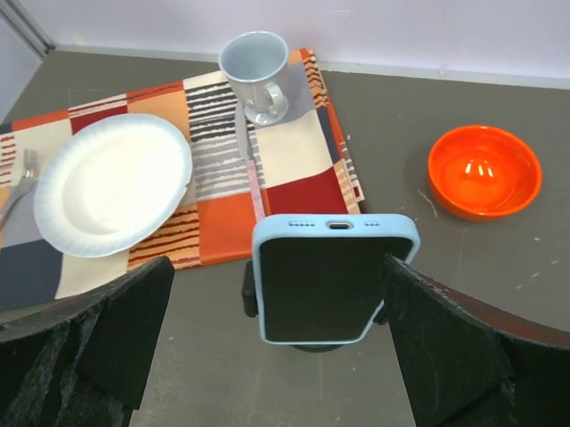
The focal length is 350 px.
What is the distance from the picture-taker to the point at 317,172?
44.1 centimetres

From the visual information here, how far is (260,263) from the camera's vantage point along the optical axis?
166 millimetres

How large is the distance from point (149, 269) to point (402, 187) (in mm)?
367

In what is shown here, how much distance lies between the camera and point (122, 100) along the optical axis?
53.3 centimetres

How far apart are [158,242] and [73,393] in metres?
0.370

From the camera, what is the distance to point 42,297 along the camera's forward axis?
42.3 cm

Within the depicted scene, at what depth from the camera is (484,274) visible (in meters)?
0.377

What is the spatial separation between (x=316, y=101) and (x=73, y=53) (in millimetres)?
465

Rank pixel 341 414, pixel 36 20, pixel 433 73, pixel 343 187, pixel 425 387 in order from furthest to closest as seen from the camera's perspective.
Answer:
pixel 36 20 > pixel 433 73 > pixel 343 187 > pixel 341 414 > pixel 425 387

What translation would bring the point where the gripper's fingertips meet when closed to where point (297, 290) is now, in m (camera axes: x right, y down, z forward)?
(0.010, 0.020, 0.038)

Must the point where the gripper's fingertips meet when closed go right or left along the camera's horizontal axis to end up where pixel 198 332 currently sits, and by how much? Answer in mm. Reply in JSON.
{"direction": "left", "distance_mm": 93}

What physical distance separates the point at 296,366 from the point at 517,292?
24.6cm

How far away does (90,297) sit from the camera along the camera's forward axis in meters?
0.098

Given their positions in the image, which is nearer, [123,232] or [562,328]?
[562,328]

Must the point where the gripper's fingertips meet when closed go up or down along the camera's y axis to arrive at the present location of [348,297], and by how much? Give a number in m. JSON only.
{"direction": "down", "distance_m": 0.025}

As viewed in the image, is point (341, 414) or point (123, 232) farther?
point (123, 232)

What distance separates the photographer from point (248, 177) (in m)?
0.457

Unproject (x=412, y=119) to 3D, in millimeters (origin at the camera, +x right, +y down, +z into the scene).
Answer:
(174, -131, 472)

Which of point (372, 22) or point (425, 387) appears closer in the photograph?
point (425, 387)

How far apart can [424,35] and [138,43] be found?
46.7 cm

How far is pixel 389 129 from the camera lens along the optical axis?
1.540 ft

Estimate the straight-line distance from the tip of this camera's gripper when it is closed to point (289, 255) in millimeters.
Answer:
13

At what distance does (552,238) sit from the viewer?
1.258 feet

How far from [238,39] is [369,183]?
0.802 ft

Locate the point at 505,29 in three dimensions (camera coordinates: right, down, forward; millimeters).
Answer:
(282, -239, 442)

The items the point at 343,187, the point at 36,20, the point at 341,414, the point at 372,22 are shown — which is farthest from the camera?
the point at 36,20

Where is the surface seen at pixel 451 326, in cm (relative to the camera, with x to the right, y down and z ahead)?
(4.3, 2.8, 8.9)
